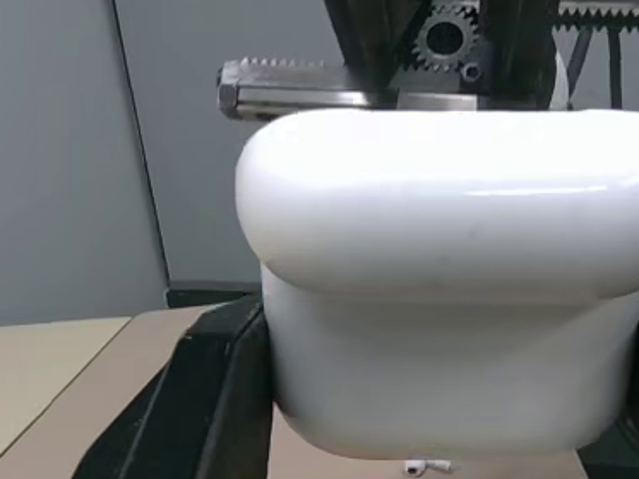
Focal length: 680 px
(1) In terms of distance from the camera, does the spot at pixel <465, 286> exceed the spot at pixel <389, 33>?
Solution: Nope
(2) please estimate depth for the spot at pixel <110, 360>
Solution: About 24.0 inches
(3) The spot at pixel <598, 153>: more than 1.5 inches from the lens or not?
Solution: Yep
